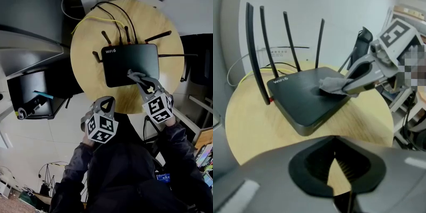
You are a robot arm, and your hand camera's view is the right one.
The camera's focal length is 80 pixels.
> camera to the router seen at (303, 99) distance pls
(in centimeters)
16.3
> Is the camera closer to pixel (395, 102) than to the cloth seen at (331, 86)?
no
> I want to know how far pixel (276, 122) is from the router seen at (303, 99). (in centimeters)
7.7
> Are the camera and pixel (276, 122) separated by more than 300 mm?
no
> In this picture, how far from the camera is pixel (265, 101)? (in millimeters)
162
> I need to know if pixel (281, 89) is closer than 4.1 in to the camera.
no
